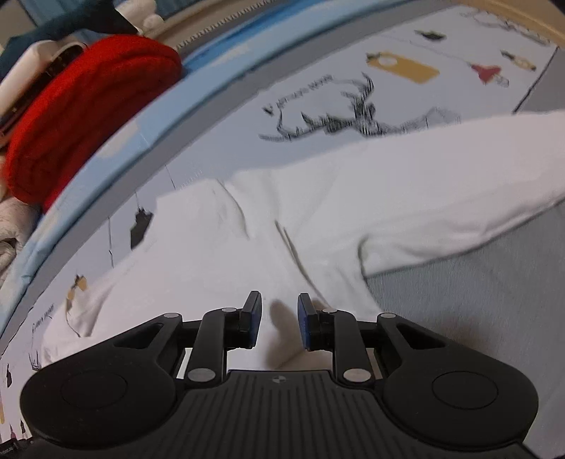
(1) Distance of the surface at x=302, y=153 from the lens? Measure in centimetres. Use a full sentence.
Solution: The camera sees the surface at x=302, y=153 at a depth of 28.4 cm.
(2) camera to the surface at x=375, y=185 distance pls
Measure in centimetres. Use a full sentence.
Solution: The surface at x=375, y=185 has a depth from the camera of 23.2 cm.
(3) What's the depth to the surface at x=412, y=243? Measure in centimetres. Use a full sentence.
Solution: Seen from the camera, the surface at x=412, y=243 lies at a depth of 19.4 cm.
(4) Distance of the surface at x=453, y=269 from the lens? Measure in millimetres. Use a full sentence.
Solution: From the viewpoint of this photo, the surface at x=453, y=269 is 171 mm away.
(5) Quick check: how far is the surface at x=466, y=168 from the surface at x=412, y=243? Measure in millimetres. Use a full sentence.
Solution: The vector from the surface at x=466, y=168 to the surface at x=412, y=243 has a length of 103 mm.
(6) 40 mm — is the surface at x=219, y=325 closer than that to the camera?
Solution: no
